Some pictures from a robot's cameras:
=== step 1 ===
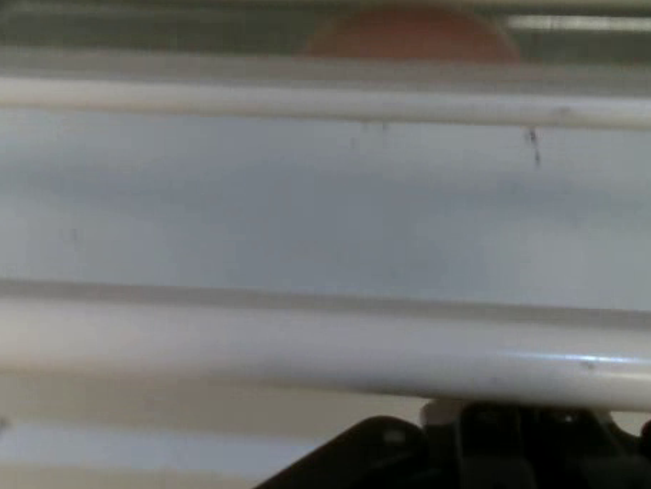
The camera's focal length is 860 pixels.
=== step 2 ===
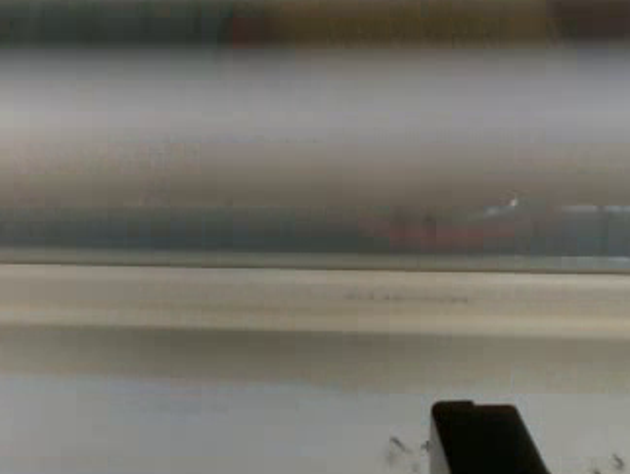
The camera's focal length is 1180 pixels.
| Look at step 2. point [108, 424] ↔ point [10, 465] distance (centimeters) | 4.1 |
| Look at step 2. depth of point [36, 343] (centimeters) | 49.8 |
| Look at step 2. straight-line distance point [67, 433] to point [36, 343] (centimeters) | 4.8 |
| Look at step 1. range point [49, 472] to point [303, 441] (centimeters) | 10.0 |
